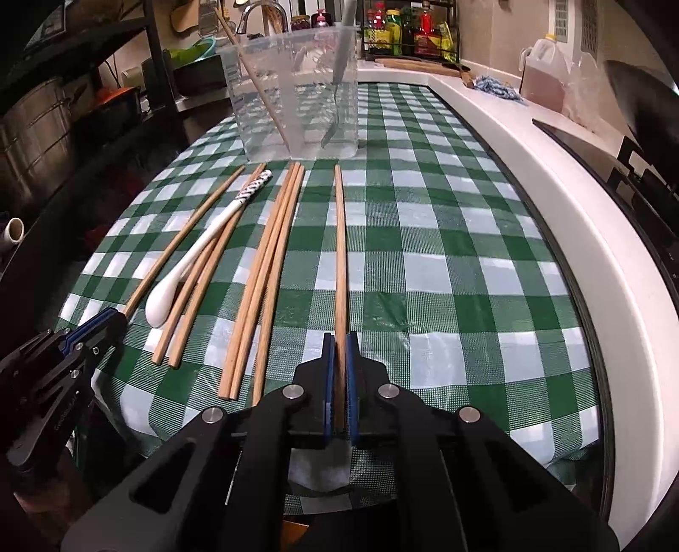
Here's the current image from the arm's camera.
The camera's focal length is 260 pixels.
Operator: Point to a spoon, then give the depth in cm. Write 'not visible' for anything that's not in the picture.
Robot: column 187, row 263, 17 cm
